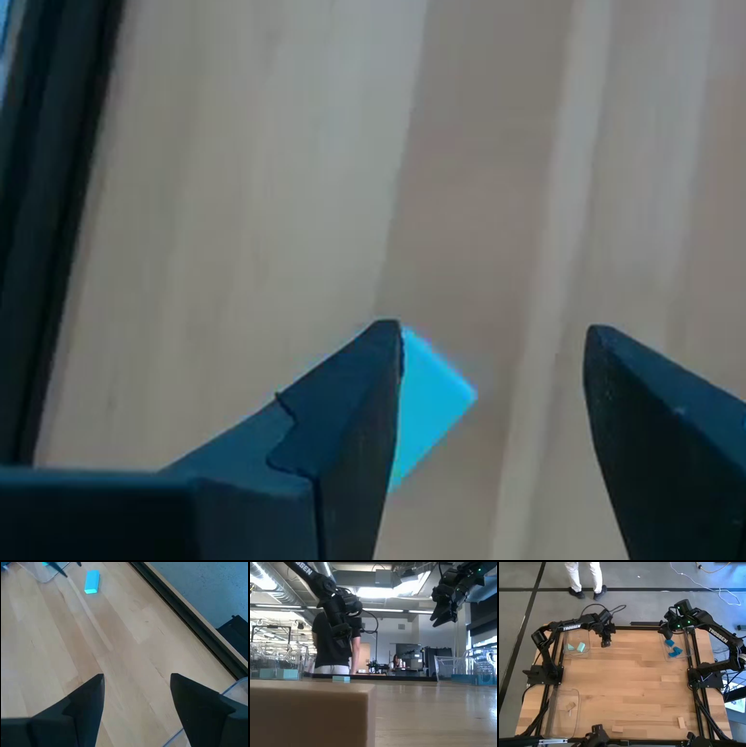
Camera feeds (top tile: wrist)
Seen from the wrist camera, the loose mint-teal block at <433, 397> sits off the gripper axis vertically, at 2 inches down.
To center on the loose mint-teal block at <433, 397>, the arm must translate left.
